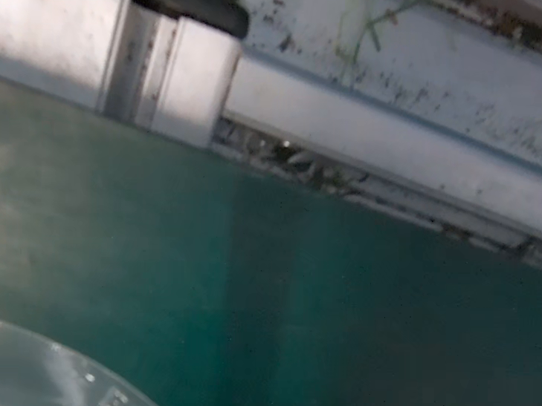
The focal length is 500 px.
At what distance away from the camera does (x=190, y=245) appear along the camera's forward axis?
77 millimetres

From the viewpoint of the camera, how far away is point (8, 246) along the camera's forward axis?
0.070 m

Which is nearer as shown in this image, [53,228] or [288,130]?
[53,228]

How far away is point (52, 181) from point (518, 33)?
96mm

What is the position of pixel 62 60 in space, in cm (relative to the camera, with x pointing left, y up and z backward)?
(3.7, 2.3, -8.6)

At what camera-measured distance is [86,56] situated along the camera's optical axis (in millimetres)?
87

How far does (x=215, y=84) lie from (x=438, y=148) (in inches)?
1.89

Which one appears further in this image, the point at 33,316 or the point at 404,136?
the point at 404,136

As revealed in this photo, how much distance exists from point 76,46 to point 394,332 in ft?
0.233

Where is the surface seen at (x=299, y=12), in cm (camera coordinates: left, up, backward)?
(-0.4, 3.3, -10.1)

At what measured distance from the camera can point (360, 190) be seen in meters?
0.108

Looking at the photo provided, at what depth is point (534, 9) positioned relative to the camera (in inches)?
4.44

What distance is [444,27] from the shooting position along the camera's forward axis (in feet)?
0.359

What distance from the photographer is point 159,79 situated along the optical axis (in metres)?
0.092

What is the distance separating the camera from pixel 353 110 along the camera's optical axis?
0.342 feet

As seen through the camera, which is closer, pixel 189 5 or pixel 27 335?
pixel 27 335

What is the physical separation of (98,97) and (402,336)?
0.065m

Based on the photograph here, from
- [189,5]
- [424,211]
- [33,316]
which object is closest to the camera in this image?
[33,316]

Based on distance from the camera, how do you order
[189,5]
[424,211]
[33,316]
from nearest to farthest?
[33,316], [189,5], [424,211]

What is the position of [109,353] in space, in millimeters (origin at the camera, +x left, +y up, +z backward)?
(26, -22, -74)

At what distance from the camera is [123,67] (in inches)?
3.52

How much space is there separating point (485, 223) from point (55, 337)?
93mm

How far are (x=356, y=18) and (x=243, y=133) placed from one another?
3.0 centimetres
